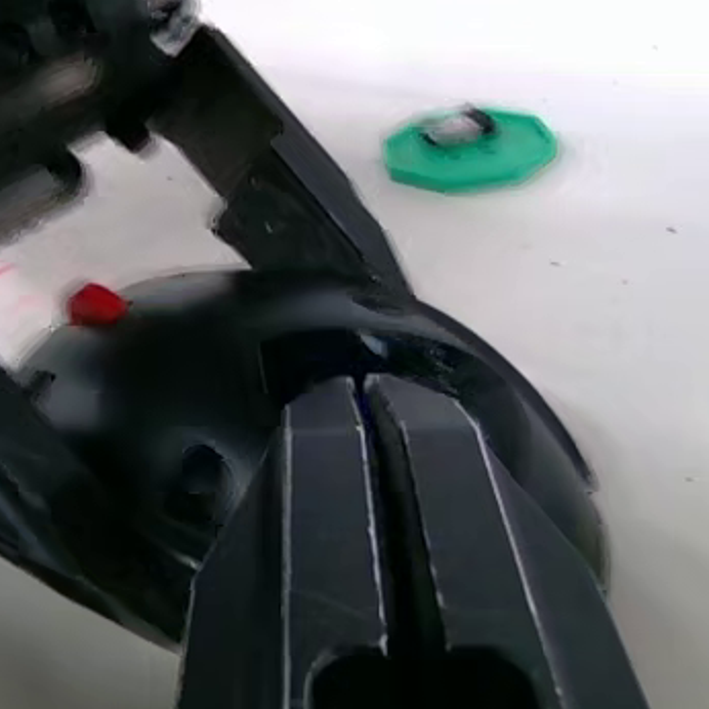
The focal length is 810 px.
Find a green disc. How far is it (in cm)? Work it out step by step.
Location: (501, 156)
Endpoints: (384, 157), (555, 144)
Span in the image = sqrt((555 - 384)^2 + (157 - 144)^2) = 171 px
Real span ≈ 4.6 cm
Depth = focal length * real span / span in the image = 810 * 4.6 / 171 = 21.8 cm
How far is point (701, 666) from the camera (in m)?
0.102
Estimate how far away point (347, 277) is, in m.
0.135
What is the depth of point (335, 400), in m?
0.089
